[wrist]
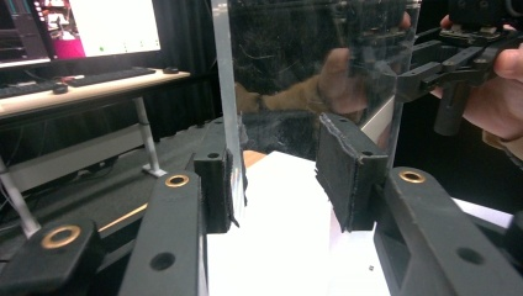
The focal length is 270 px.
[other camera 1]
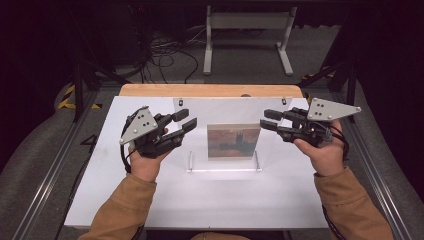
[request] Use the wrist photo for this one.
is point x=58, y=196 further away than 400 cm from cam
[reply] no
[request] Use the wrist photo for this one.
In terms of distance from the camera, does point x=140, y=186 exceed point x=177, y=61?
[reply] no
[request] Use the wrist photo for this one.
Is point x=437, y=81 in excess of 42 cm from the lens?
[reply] no
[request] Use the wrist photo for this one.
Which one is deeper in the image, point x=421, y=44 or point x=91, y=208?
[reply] point x=91, y=208
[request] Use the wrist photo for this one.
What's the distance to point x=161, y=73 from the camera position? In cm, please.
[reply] approx. 150 cm
